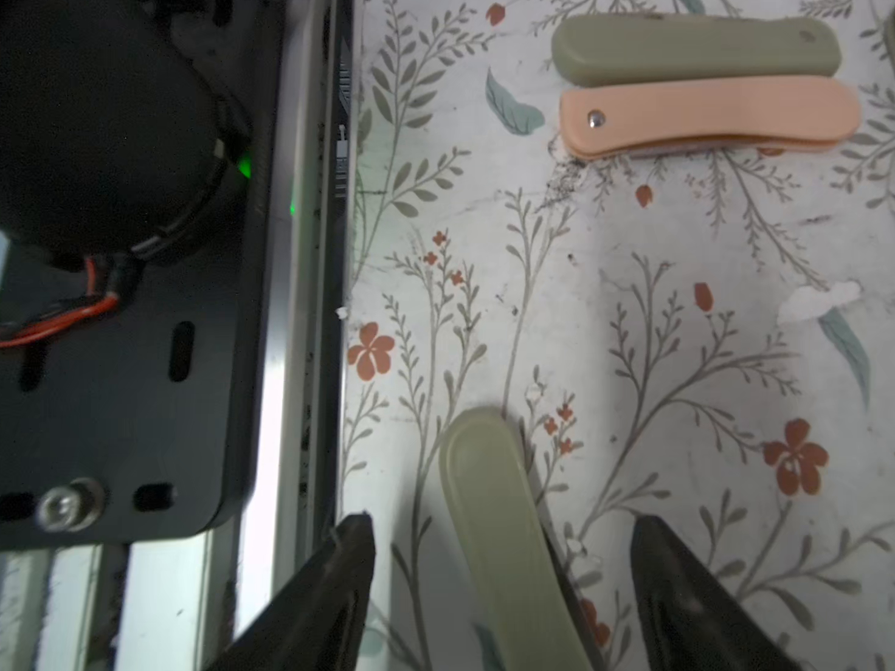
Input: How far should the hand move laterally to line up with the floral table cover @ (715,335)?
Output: My estimate is 6.6 centimeters right.
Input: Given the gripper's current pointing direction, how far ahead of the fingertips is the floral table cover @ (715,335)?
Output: 4.9 centimeters or so.
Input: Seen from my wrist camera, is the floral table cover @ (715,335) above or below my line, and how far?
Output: It's 2.4 centimeters up.
